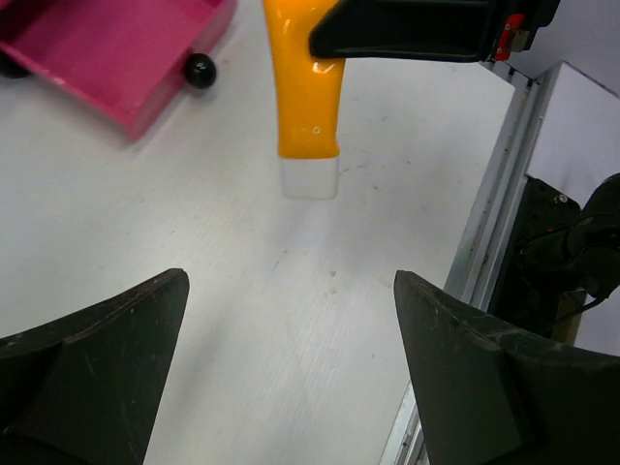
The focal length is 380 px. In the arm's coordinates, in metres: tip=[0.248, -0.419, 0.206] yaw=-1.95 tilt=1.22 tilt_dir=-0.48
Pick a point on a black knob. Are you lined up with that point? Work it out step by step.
Black knob: pixel (201, 72)
Where the gripper would land if it went straight down: (242, 323)
Offset right in the image: about -0.052 m
Offset up in the image: about 0.210 m
Image right, in the arm's axes = (cos(yaw), sin(yaw)) = (cos(-1.95), sin(-1.95)) = (-0.370, -0.929)
Image up, in the arm's axes = (-sin(yaw), cos(yaw)) = (0.929, -0.370)
Move = offset right * image right + offset up * image up = -0.052 * (-0.370, -0.929) + 0.210 * (0.929, -0.370) = (0.214, -0.029) m
Goal = tip + move = (0.248, -0.419) + (0.214, -0.029) = (0.462, -0.448) m
Length of the move = sqrt(0.214^2 + (-0.029)^2) = 0.216 m
Lined up (within 0.02 m)? 0.216 >= 0.02, so no
